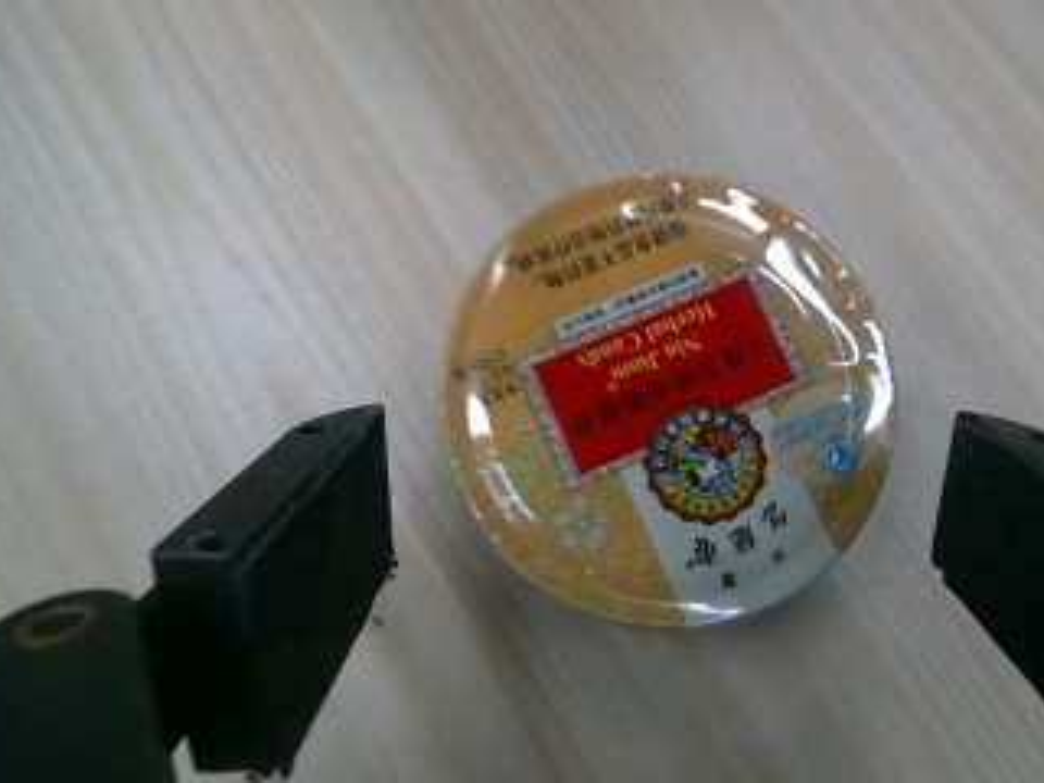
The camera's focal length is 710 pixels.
[request] For the round candy tin, is its width over 10 cm?
[reply] No.
[request] distance camera the round candy tin
Round it.
[reply] Roughly 11 cm.
